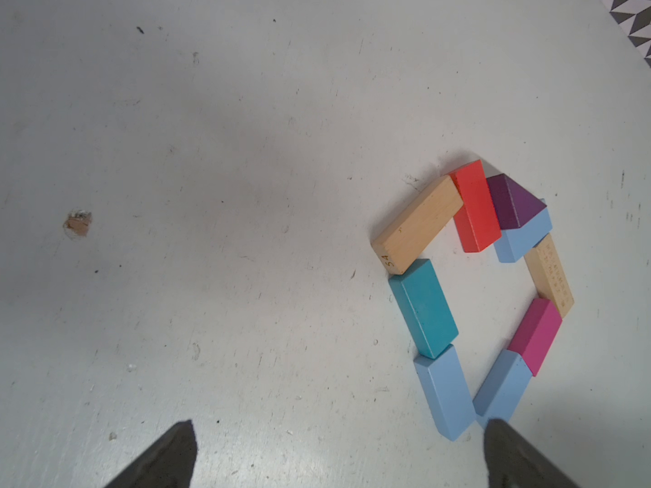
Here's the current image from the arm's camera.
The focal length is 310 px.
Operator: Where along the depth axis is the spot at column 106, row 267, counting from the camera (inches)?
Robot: 5.4 inches
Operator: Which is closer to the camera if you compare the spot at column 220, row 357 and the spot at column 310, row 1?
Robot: the spot at column 220, row 357
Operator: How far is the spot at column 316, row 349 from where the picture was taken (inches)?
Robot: 7.5 inches
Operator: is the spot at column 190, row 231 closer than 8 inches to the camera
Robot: yep
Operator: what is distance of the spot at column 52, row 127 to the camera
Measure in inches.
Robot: 5.1 inches
